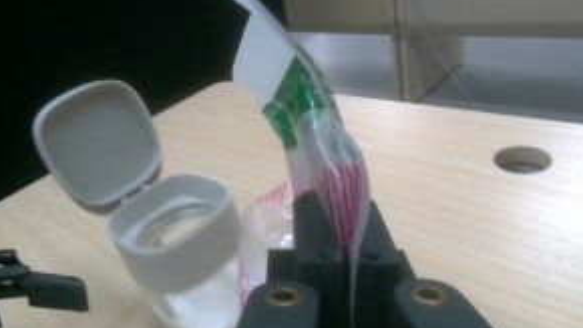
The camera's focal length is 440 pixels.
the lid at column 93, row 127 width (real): 7.6 centimeters
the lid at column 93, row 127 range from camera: 28.4 centimeters
